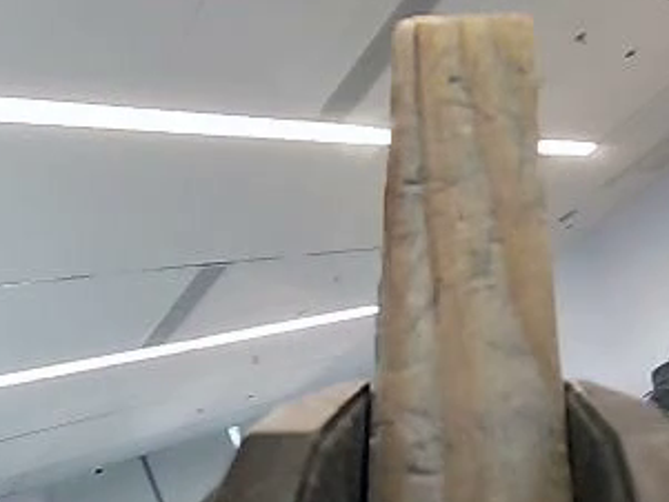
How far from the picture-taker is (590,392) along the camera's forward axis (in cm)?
8.2

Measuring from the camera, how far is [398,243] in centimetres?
10.3

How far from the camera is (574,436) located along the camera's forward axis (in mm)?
79

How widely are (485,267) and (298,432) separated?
3.7 centimetres

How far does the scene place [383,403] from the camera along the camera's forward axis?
8.9 cm

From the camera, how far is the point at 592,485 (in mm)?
71

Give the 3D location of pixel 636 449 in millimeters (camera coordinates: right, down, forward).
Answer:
(33, 21, 67)

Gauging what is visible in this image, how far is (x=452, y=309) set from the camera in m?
0.094

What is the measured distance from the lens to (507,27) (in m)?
0.123

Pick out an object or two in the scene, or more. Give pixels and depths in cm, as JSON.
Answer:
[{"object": "short wooden stick", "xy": [470, 194], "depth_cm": 10.5}]

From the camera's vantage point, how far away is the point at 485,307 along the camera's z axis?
0.306ft

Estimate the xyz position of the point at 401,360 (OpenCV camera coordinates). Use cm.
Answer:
(0.9, 1.5, 9.1)

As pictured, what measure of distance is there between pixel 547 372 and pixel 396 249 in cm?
3.0
